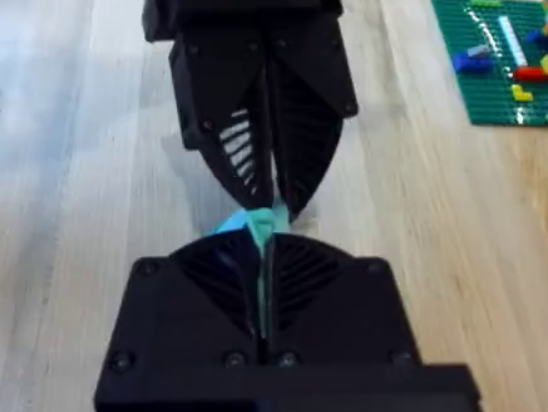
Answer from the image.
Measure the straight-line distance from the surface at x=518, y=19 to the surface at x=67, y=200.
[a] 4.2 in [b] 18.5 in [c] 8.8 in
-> b
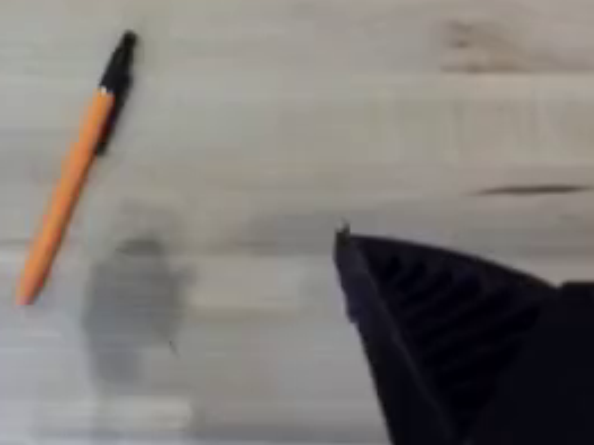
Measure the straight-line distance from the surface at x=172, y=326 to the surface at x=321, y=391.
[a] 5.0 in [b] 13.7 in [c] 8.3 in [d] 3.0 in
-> d
